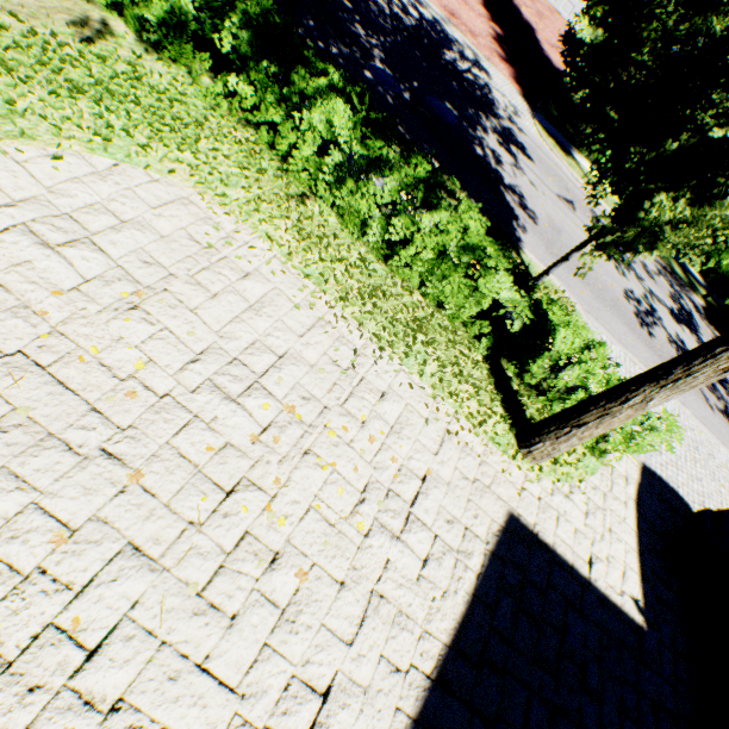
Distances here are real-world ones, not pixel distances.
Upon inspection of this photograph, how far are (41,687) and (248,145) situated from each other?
7.08 m

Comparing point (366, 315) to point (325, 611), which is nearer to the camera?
point (325, 611)

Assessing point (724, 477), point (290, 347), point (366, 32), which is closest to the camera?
point (290, 347)

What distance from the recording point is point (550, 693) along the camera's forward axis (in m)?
4.55

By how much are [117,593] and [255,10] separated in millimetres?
8165

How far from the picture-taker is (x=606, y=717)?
4779 mm

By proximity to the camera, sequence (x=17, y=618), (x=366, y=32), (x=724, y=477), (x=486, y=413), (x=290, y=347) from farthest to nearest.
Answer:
(x=366, y=32), (x=724, y=477), (x=486, y=413), (x=290, y=347), (x=17, y=618)

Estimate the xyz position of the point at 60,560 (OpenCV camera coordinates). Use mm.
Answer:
(-2428, 1564, 3052)

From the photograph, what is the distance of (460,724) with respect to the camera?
3.90 meters

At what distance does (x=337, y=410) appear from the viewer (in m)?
4.97

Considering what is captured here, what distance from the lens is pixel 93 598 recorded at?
3.04 m

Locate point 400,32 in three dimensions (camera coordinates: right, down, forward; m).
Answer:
(1.27, -11.55, 13.41)

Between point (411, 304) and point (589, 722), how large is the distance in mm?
6135

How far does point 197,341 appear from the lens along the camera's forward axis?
4.47 metres

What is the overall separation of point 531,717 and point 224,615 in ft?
12.4

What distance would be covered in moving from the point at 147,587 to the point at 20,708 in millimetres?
927

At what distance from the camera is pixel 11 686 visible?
2.64 metres

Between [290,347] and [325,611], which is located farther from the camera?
[290,347]

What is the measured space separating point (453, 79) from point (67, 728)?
58.6 ft

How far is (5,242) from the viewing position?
3973mm

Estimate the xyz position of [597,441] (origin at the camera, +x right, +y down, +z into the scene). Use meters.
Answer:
(4.55, 1.50, 7.37)

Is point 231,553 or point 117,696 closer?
point 117,696

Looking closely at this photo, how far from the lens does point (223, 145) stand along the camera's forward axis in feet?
20.5
